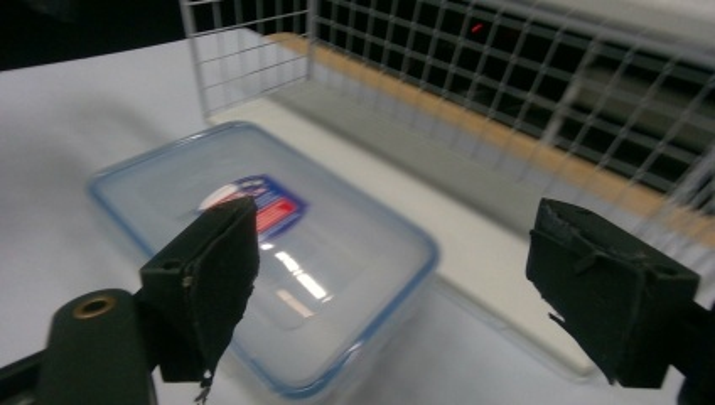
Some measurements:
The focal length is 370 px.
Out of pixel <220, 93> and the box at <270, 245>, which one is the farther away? pixel <220, 93>
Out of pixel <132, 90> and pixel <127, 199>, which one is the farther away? pixel <132, 90>
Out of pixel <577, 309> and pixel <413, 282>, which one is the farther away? pixel <413, 282>
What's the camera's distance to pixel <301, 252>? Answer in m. 0.196
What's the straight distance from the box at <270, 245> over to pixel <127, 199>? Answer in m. 0.091
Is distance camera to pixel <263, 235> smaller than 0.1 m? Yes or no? no
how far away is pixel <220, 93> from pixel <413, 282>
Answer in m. 0.362
